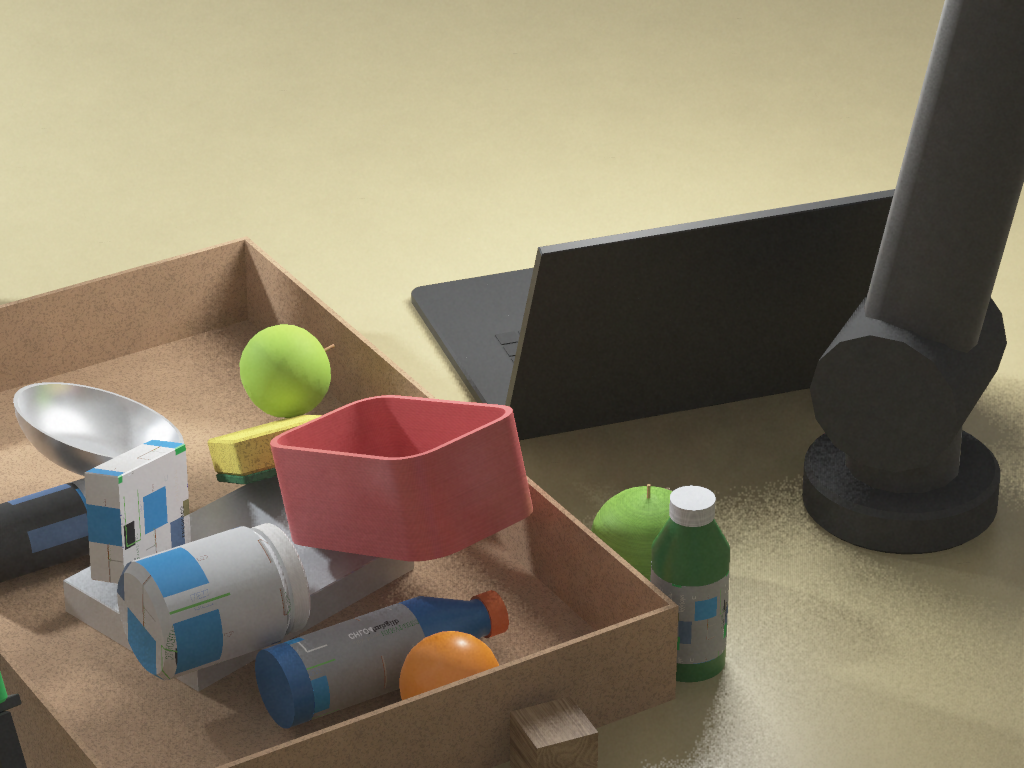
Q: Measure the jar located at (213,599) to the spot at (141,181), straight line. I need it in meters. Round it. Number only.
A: 0.8
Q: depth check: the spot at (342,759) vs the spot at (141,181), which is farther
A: spot at (141,181)
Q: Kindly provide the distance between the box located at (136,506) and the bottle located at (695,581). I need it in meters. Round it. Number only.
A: 0.4
